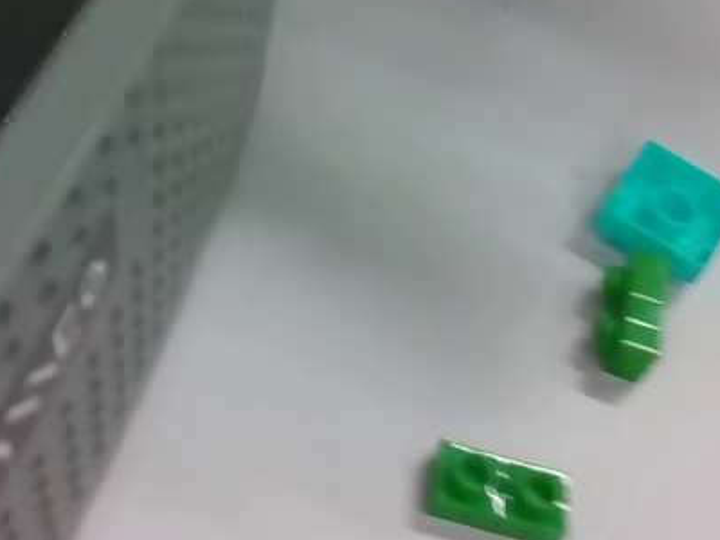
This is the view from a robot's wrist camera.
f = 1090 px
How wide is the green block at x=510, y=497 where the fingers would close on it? roughly 1.7 cm
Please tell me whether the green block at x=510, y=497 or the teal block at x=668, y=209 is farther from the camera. the teal block
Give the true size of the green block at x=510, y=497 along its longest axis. roughly 3.2 cm
